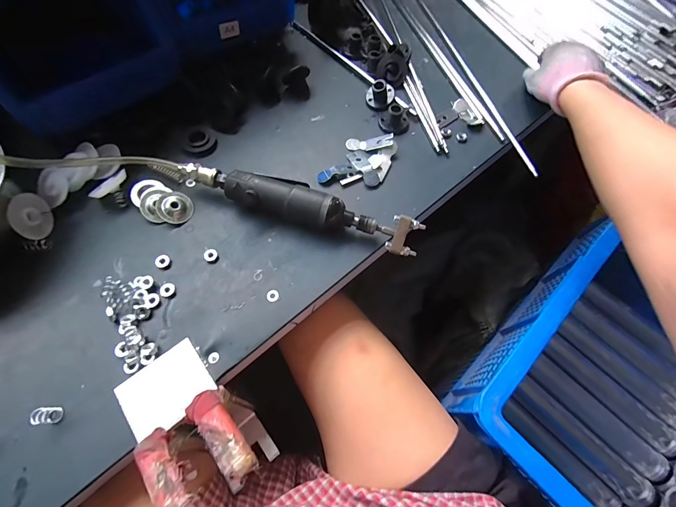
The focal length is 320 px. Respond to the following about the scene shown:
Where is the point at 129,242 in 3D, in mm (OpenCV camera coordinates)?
(-240, -13, 368)

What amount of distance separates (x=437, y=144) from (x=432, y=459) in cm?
38.5

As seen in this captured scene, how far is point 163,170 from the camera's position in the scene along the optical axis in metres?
0.401

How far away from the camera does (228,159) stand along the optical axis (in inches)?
16.45

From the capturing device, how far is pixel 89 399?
0.300 m

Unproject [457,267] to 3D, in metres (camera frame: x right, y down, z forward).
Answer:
(0.264, 0.032, 0.713)

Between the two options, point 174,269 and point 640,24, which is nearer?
point 174,269

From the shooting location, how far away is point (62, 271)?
35.0cm

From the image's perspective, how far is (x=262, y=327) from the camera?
1.074 ft

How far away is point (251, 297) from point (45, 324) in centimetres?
20.9

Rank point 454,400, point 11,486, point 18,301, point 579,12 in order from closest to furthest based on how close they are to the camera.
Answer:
1. point 11,486
2. point 18,301
3. point 454,400
4. point 579,12

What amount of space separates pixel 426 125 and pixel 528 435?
2.160 ft

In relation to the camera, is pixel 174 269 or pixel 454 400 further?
pixel 454 400

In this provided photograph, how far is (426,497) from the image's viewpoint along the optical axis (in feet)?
1.085

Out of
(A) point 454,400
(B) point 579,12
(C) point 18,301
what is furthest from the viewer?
(B) point 579,12

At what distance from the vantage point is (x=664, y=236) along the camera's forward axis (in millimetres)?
251

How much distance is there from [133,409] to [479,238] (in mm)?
673

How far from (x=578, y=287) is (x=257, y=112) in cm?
49.9

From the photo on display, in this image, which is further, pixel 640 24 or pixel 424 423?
pixel 640 24

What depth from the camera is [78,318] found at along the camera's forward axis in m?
0.332

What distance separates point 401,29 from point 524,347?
1.812ft

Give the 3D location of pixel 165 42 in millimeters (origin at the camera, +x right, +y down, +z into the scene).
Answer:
(-218, -266, 406)

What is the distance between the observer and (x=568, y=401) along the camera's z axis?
0.649 m
